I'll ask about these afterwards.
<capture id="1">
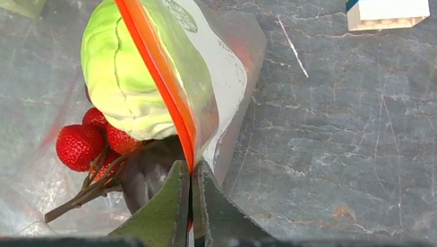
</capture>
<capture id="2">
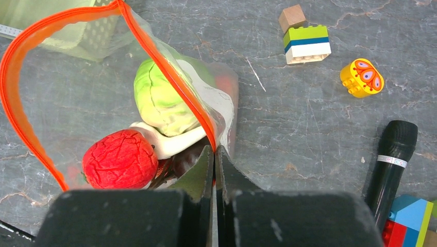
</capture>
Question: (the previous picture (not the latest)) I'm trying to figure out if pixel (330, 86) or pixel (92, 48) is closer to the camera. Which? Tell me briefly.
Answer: Pixel (92, 48) is nearer the lens.

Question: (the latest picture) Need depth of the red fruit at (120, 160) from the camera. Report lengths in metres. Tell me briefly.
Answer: The depth is 0.200 m.

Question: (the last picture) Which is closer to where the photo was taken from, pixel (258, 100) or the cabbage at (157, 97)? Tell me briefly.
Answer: The nearer one is the cabbage at (157, 97).

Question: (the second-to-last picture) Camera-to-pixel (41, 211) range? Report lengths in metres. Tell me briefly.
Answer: Somewhere near 0.365 m.

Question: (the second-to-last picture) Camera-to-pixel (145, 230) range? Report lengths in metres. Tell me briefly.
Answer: 0.081 m from the camera.

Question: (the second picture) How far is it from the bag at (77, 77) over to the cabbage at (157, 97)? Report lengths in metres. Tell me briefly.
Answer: ~0.250 m

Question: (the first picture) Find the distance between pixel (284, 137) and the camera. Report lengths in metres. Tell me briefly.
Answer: 0.380 m.

